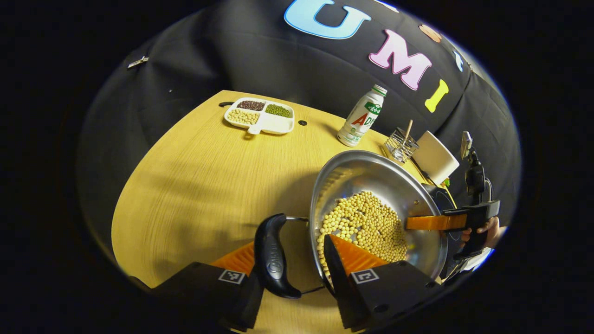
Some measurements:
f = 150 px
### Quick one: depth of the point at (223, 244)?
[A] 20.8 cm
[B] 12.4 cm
[B]

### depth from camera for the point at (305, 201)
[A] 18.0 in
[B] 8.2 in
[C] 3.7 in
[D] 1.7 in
[B]

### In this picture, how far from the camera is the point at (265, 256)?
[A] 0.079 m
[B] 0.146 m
[A]

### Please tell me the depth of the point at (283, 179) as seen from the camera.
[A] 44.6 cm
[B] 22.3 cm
[B]

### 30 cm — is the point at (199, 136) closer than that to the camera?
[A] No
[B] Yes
[B]

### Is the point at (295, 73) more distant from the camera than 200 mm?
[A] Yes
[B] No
[A]

